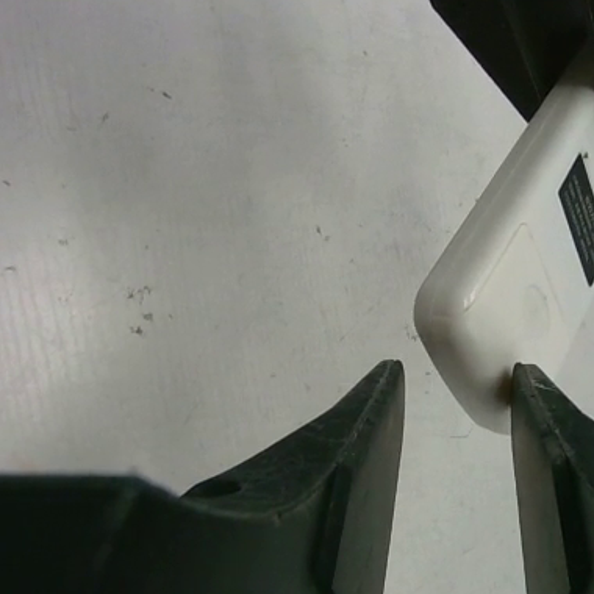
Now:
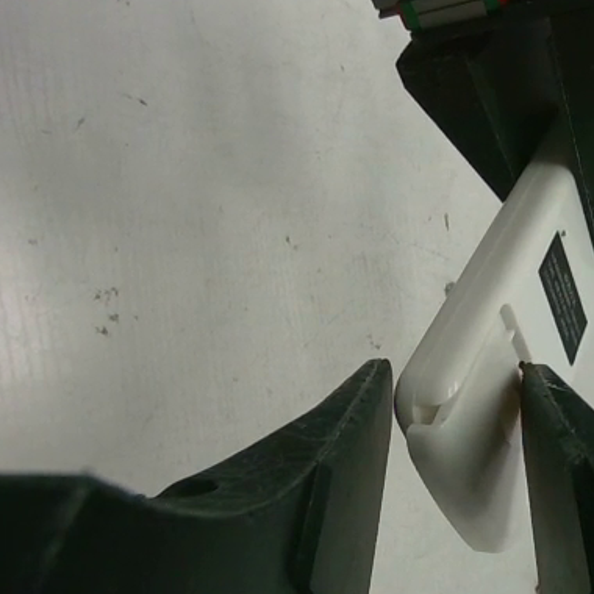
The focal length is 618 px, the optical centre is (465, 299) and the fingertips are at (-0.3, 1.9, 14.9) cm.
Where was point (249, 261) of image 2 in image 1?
[281, 254]
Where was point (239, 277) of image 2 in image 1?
[272, 270]
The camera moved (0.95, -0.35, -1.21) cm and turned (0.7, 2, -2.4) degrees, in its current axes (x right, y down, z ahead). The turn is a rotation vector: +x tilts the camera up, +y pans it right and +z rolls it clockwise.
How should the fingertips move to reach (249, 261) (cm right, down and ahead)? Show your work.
Match in image 1: (281, 254)
Lens distortion: small
Corrected for the turn = (281, 254) rotated by (-0.7, -2, 2.4) degrees = (259, 253)
Shift in x = 259 − 249 = 10 px
Pixels from centre = 259 − 465 = -206 px
Depth = (focal length × move right − pixels from centre × move ahead) ÷ shift = (618 × 0.95 − (-206) × (-1.21)) ÷ 10 = (587.1 − 249.26) ÷ 10 = 337.84 ÷ 10 = 33.8 cm
Right of the camera = (x − centre x) × depth ÷ focal length = (249 − 465) × 33.8 ÷ 618 = -11.8 cm
Down from the camera = (y − centre y) × depth ÷ focal length = (261 − 299) × 33.8 ÷ 618 = -2.1 cm
From the fingertips = (right, down, depth) − fingertips = (-11.8, -2.1, 33.8) − (-0.3, 1.9, 14.9) = (-11.5, -4.0, 18.9) cm
Between the fingers? no
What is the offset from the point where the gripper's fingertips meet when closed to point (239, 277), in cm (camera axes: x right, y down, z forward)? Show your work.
Match in image 1: (272, 270)
Lens distortion: small
Corrected for the turn = (272, 270) rotated by (-0.7, -2, 2.4) degrees = (249, 269)
Shift in x = 249 − 239 = 10 px
Pixels from centre = 249 − 465 = -216 px
Depth = (focal length × move right − pixels from centre × move ahead) ÷ shift = (618 × 0.95 − (-216) × (-1.21)) ÷ 10 = (587.1 − 261.36) ÷ 10 = 325.74 ÷ 10 = 32.6 cm
Right of the camera = (x − centre x) × depth ÷ focal length = (239 − 465) × 32.6 ÷ 618 = -11.9 cm
Down from the camera = (y − centre y) × depth ÷ focal length = (277 − 299) × 32.6 ÷ 618 = -1.2 cm
From the fingertips = (right, down, depth) − fingertips = (-11.9, -1.2, 32.6) − (-0.3, 1.9, 14.9) = (-11.6, -3.1, 17.7) cm
Between the fingers? no
